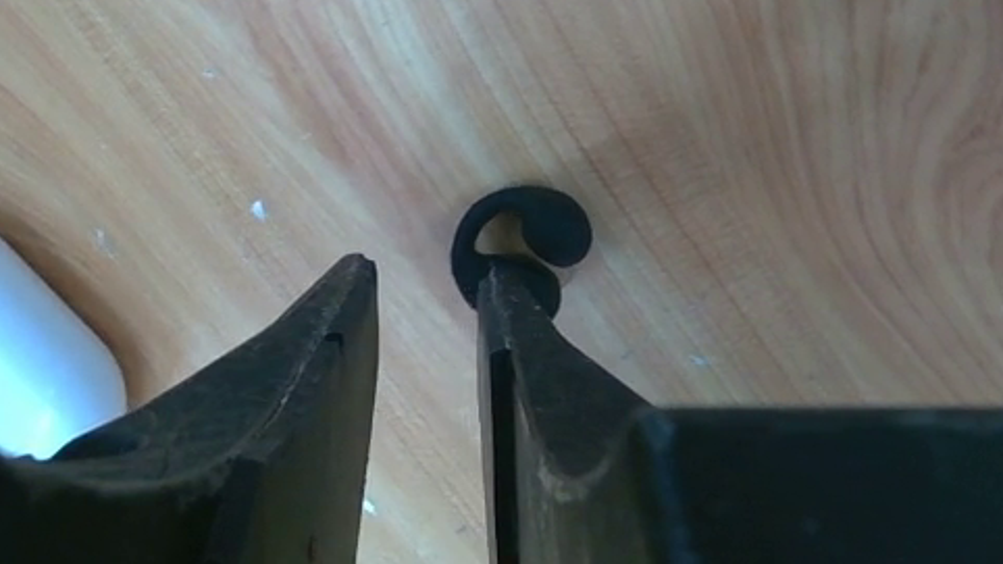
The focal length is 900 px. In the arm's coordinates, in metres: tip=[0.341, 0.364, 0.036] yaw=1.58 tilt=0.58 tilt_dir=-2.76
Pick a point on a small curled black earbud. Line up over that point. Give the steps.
Small curled black earbud: at (552, 215)
Where the gripper would land: (455, 230)
Gap right in the image ~ 0.019 m
Gap up in the image ~ 0.006 m
Image right, in the arm's axes = (cos(yaw), sin(yaw)) = (cos(1.58), sin(1.58)) = (-0.009, 1.000)
Image up, in the arm's axes = (-sin(yaw), cos(yaw)) = (-1.000, -0.009)
Move = gap right * image right + gap up * image up = 0.019 * (-0.009, 1.000) + 0.006 * (-1.000, -0.009) = (-0.006, 0.019) m
New position = tip + move = (0.341, 0.364) + (-0.006, 0.019) = (0.335, 0.383) m
Distance to move = sqrt((-0.006)**2 + 0.019**2) = 0.01992 m
Lined up already (within 0.02 m)? 0.01992 < 0.02, so yes
